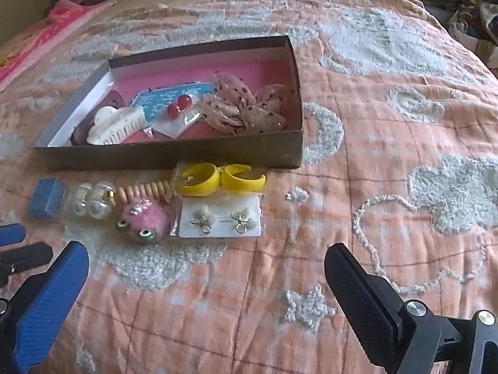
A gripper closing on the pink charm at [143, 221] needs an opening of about 40 mm.
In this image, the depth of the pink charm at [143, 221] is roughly 229 mm.
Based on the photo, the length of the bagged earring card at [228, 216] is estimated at 67 mm.
